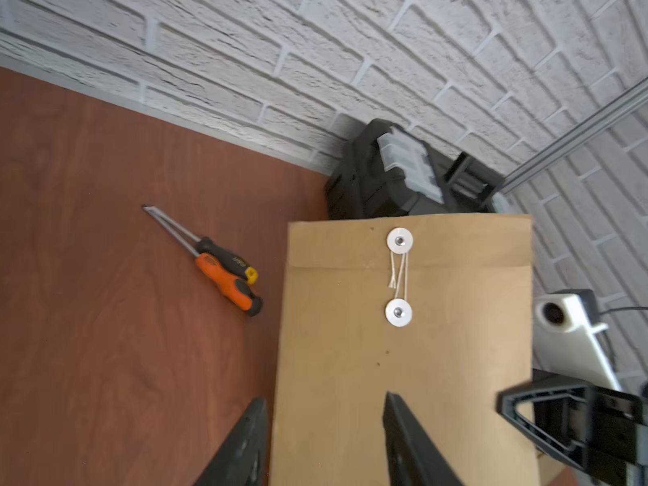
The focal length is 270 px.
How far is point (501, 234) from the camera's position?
0.738 feet

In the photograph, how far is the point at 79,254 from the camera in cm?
30.6

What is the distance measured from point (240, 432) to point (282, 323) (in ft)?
0.582

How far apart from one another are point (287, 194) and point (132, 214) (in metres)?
0.247

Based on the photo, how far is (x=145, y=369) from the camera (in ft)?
0.940

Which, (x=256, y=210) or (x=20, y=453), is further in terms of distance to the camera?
(x=256, y=210)

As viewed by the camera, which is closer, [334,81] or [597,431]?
[597,431]

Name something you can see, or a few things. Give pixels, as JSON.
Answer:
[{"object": "white string", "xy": [401, 271]}]

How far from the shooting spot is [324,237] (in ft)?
0.815

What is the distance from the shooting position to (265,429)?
0.086 metres

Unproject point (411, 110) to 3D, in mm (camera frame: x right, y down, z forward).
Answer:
(183, -257, 571)

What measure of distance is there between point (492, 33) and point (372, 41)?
20.9 cm

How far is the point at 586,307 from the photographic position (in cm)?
25.7

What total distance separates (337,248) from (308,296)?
0.161 ft

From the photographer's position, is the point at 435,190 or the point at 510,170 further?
the point at 510,170

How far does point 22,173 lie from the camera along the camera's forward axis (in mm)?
316

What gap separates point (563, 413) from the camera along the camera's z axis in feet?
0.761

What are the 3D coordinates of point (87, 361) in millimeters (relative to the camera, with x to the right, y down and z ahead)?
(-230, 109, 267)
